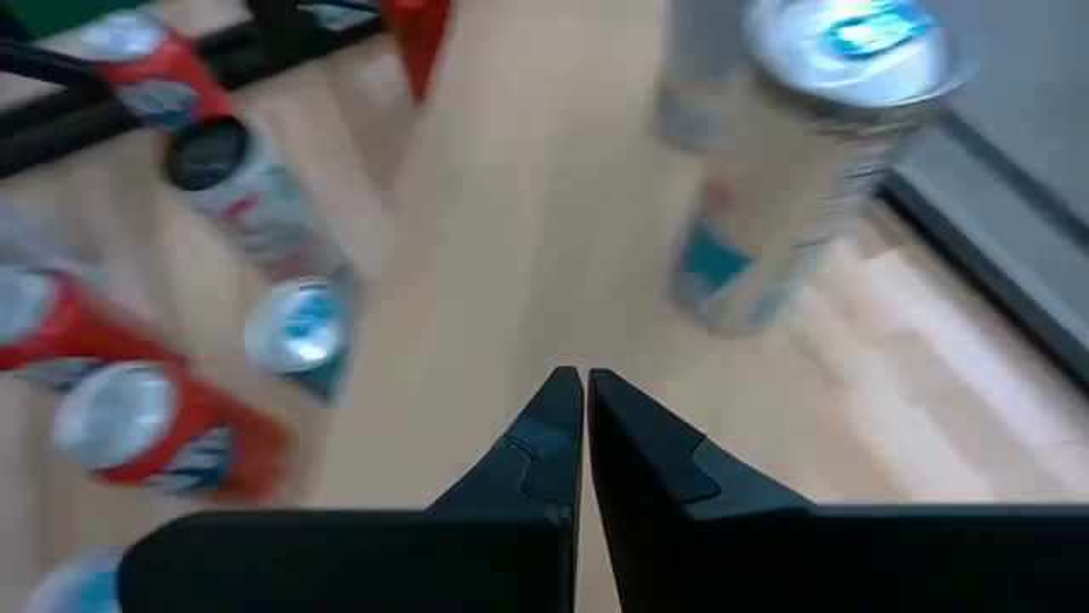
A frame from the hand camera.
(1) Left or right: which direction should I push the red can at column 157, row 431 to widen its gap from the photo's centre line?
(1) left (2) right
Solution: (1) left
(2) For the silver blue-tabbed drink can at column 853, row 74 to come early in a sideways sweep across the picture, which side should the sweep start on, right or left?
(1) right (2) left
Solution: (1) right
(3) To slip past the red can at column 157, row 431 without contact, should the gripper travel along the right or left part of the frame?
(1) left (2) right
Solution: (2) right
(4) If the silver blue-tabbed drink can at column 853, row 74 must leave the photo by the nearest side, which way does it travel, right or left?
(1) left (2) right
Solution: (2) right
